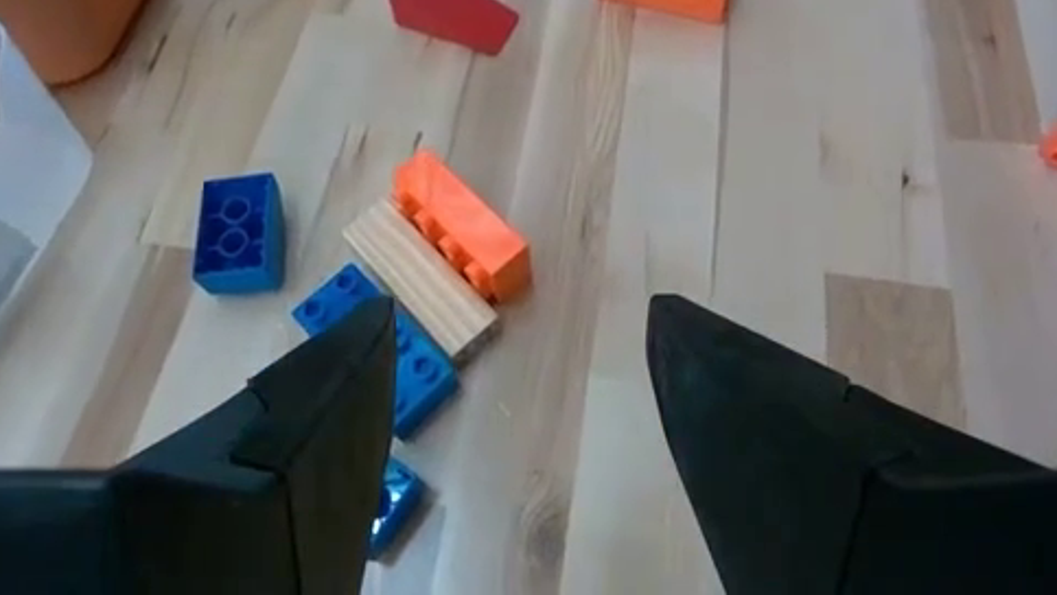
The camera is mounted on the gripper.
(1) Which side of the orange studded block seen at (440, 204), left or right, should a spoon go if it must sit between the orange studded block seen at (440, 204) and the blue block seen at (237, 267) in the picture?
1: left 2: right
Solution: 1
(2) To switch this shot from landscape to portrait, suppose you rotate it a quarter turn to the right, clockwise. Would the orange studded block seen at (440, 204) then sit below or above the blue block seen at (237, 267)?
1: above 2: below
Solution: 2
